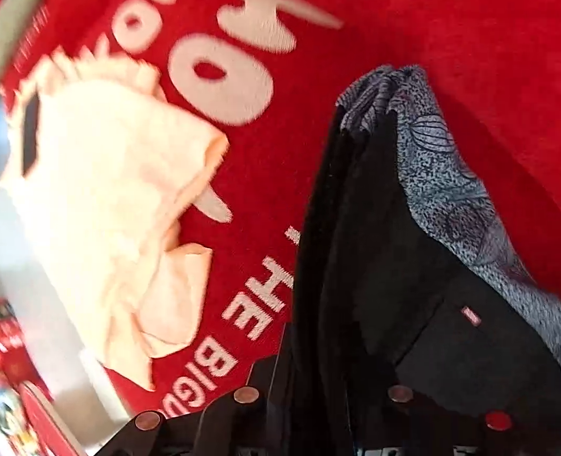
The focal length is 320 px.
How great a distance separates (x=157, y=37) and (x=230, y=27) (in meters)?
0.113

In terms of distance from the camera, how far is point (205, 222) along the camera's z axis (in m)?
0.262

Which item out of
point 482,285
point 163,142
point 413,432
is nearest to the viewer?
point 413,432

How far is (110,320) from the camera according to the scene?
0.320m

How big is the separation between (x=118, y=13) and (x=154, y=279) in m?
0.397

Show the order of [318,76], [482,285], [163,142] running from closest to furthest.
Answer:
1. [482,285]
2. [318,76]
3. [163,142]

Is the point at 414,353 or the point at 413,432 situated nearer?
the point at 413,432

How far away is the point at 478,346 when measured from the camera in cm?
16.8

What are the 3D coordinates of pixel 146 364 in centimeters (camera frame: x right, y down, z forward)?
(-14.7, 14.0, 30.2)

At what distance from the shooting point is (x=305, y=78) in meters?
0.232

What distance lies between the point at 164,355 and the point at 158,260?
0.095m

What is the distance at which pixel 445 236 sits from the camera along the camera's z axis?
0.170m

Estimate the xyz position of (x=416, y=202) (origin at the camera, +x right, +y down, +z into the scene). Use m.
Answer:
(0.077, -0.015, 0.174)

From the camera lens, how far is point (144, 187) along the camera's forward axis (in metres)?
0.289

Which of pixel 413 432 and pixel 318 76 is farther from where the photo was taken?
pixel 318 76

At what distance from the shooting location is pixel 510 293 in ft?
0.520

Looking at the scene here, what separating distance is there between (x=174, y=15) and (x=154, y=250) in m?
0.269

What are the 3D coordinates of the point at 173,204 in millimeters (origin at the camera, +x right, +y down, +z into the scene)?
(-94, -21, 275)

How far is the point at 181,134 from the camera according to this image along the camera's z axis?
0.905 ft

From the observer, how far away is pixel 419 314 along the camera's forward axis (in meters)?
0.181

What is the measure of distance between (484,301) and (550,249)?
6.1 centimetres

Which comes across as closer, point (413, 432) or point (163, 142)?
point (413, 432)

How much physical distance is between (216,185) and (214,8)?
197 millimetres
